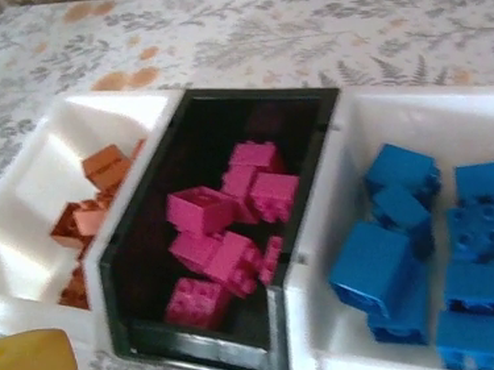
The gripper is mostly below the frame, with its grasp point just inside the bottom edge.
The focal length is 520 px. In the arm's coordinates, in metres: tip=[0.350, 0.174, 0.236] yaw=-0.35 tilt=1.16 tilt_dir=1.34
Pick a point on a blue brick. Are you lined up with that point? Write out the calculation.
Blue brick: at (476, 336)
Spot straight below the gripper: below the picture
Error right in the picture ~ 0.030 m
Error up in the picture ~ 0.062 m
Picture right, in the arm's axes = (cos(yaw), sin(yaw)) = (cos(-0.35), sin(-0.35)) = (0.939, -0.343)
Picture up, in the arm's axes = (-sin(yaw), cos(yaw)) = (0.343, 0.939)
Move = error right * picture right + error up * picture up = 0.030 * (0.939, -0.343) + 0.062 * (0.343, 0.939) = (0.049, 0.048) m
Target = tip + move = (0.350, 0.174) + (0.049, 0.048) = (0.399, 0.222) m
Distance to move = sqrt(0.049**2 + 0.048**2) = 0.069 m
Lined up (within 0.02 m)? 0.069 >= 0.02, so no
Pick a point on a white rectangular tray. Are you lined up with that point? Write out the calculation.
White rectangular tray: at (461, 125)
Spot straight below the gripper: below the picture
Error right in the picture ~ 0.047 m
Error up in the picture ~ 0.191 m
Picture right, in the arm's axes = (cos(yaw), sin(yaw)) = (cos(-0.35), sin(-0.35)) = (0.939, -0.343)
Picture up, in the arm's axes = (-sin(yaw), cos(yaw)) = (0.343, 0.939)
Move = error right * picture right + error up * picture up = 0.047 * (0.939, -0.343) + 0.191 * (0.343, 0.939) = (0.110, 0.163) m
Target = tip + move = (0.350, 0.174) + (0.110, 0.163) = (0.460, 0.337) m
Distance to move = sqrt(0.110**2 + 0.163**2) = 0.197 m
Lined up (within 0.02 m)? 0.197 >= 0.02, so no
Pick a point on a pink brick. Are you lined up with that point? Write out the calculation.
Pink brick: at (202, 210)
Spot straight below the gripper: below the picture
Error right in the picture ~ -0.123 m
Error up in the picture ~ 0.156 m
Picture right, in the arm's axes = (cos(yaw), sin(yaw)) = (cos(-0.35), sin(-0.35)) = (0.939, -0.343)
Picture up, in the arm's axes = (-sin(yaw), cos(yaw)) = (0.343, 0.939)
Move = error right * picture right + error up * picture up = -0.123 * (0.939, -0.343) + 0.156 * (0.343, 0.939) = (-0.062, 0.189) m
Target = tip + move = (0.350, 0.174) + (-0.062, 0.189) = (0.288, 0.363) m
Distance to move = sqrt((-0.062)**2 + 0.189**2) = 0.199 m
Lined up (within 0.02 m)? 0.199 >= 0.02, so no
